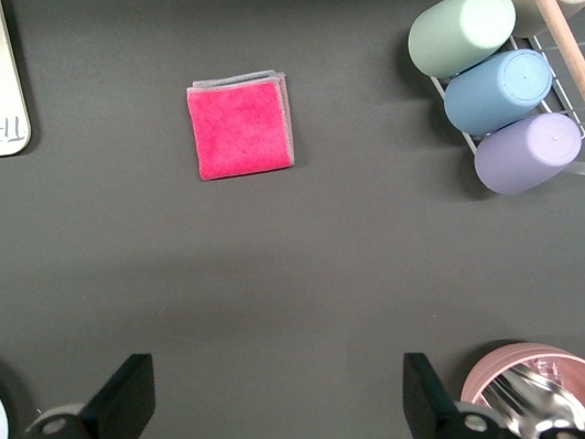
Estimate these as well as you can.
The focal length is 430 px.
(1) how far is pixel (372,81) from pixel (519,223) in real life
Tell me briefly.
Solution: Pixel (372,81) lies at a distance from pixel (519,223) of about 27.5 centimetres.
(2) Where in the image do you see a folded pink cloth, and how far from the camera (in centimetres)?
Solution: (240,126), 53.8 centimetres
